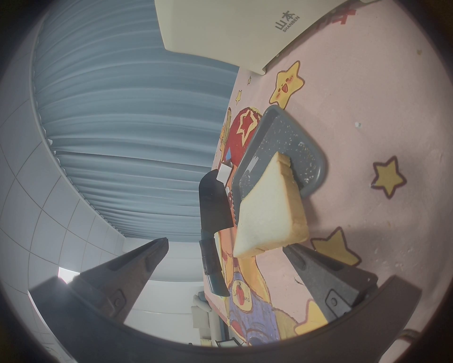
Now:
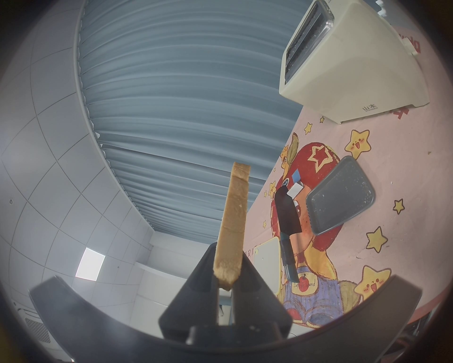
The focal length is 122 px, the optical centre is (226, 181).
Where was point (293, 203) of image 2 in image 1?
[224, 190]
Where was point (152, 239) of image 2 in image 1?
[125, 246]
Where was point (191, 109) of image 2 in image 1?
[135, 99]
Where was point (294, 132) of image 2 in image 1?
[229, 107]
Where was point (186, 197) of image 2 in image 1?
[146, 197]
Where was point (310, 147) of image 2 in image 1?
[239, 117]
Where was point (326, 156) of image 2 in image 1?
[251, 121]
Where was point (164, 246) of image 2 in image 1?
hidden
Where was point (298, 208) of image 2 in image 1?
[229, 195]
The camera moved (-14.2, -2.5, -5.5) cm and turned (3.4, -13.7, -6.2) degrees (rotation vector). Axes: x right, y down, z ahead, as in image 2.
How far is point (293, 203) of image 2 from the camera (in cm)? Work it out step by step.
In image 1: (224, 190)
Lens distortion: too large to triangulate
Depth by eye: about 33.7 cm
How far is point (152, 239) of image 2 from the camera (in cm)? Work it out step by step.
In image 1: (125, 246)
Lens distortion: too large to triangulate
Depth by eye: about 329.0 cm
